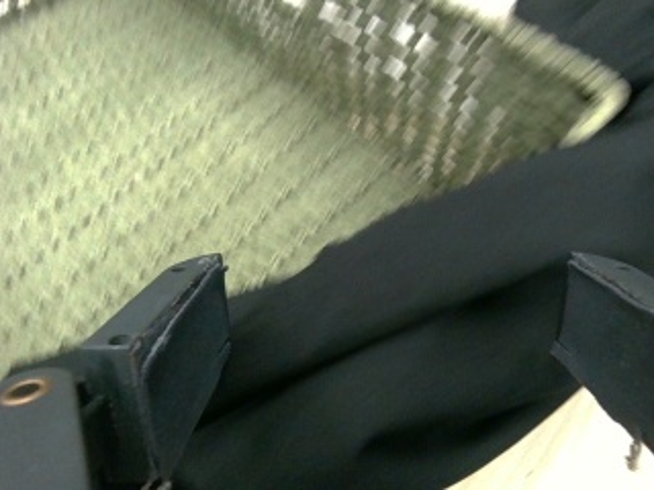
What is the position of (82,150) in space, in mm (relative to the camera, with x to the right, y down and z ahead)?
(-150, -59, 284)

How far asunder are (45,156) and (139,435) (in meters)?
0.272

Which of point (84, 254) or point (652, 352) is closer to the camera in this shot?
point (652, 352)

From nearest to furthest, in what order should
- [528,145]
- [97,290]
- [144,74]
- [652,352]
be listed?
[652,352] < [528,145] < [97,290] < [144,74]

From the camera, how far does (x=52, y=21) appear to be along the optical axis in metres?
0.332

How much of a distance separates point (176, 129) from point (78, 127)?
0.063 m

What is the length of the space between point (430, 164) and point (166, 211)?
15.3cm

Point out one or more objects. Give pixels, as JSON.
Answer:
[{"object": "black cloth", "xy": [497, 235]}]

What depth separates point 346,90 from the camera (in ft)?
0.844

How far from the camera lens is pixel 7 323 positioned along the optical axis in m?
0.244

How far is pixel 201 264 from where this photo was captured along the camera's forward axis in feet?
0.312

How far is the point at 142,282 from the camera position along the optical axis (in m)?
0.246

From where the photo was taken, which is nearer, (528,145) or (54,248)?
(528,145)

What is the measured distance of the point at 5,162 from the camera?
28.4cm

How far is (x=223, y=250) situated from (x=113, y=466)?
0.609ft

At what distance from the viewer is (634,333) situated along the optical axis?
71 millimetres

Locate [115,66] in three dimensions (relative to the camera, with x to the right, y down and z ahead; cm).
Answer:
(-14.3, -12.2, 31.2)

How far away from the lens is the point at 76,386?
6.7cm
